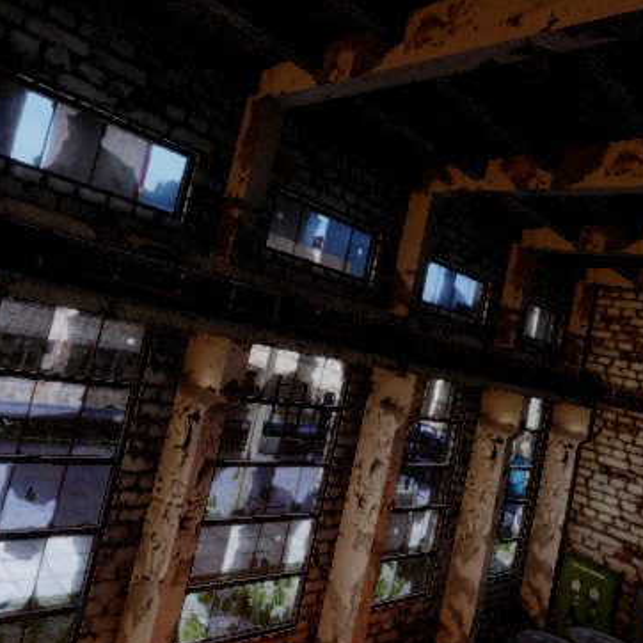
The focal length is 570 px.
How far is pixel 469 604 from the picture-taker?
14.5m

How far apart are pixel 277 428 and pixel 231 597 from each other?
19.0 m

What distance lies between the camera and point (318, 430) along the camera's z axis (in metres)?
36.9

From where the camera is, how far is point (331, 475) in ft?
37.3

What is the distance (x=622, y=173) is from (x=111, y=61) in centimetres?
783

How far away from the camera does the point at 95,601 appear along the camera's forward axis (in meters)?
8.13

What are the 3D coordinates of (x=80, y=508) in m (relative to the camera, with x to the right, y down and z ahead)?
(-7.85, 6.00, 18.33)

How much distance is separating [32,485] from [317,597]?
40.3 ft

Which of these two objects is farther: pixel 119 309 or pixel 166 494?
pixel 166 494

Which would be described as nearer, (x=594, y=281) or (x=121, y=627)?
(x=121, y=627)

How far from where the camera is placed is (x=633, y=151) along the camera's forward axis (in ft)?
30.0

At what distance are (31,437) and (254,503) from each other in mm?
9905

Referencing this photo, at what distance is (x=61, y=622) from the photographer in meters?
12.3

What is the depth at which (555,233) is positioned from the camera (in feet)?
47.4

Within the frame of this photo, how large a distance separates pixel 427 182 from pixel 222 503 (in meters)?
15.8

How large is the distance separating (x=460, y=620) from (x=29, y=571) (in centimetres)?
1047

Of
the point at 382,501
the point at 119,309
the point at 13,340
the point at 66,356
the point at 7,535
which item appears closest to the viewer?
the point at 119,309

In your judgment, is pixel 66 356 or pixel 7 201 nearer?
pixel 7 201

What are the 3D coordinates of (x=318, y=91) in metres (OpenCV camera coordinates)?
(-0.06, -3.23, 7.71)

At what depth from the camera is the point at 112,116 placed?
7166 millimetres

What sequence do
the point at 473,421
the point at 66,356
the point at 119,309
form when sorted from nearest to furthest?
1. the point at 119,309
2. the point at 473,421
3. the point at 66,356

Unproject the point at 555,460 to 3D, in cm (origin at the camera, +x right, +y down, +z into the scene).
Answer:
(674, 399, 1795)

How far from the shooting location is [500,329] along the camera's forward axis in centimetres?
1503
